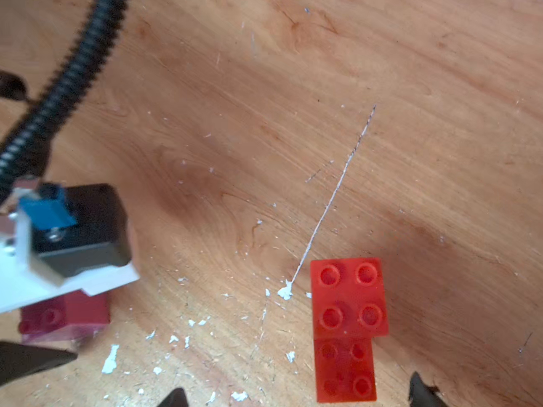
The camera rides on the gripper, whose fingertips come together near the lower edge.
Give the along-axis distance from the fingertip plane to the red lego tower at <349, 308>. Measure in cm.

Roughly 3.4cm ahead of the tips.

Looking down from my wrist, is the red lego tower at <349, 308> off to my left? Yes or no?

no

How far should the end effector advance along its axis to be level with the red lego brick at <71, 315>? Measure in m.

About 0.086m, forward only.

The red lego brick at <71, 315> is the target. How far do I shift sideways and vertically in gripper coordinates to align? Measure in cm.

The gripper should go 15.6cm to the left and 4.0cm down.

